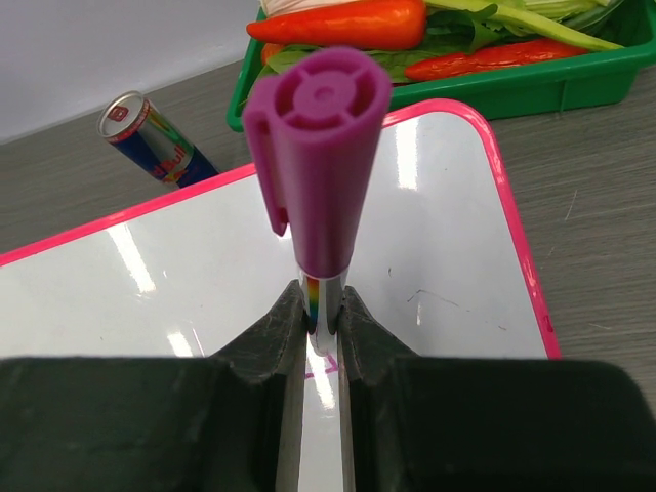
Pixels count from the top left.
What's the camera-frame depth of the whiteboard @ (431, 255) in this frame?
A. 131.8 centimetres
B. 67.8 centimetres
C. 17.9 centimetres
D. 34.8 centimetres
C.
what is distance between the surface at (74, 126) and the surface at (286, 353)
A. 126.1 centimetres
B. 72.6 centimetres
B.
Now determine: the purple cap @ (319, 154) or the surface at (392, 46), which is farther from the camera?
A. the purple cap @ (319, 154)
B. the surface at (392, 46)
B.
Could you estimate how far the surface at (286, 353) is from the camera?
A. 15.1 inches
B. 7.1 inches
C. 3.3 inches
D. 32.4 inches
C.
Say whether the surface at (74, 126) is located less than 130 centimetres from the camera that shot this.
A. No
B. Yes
B.
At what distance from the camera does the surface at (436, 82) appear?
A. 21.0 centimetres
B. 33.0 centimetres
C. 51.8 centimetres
B.
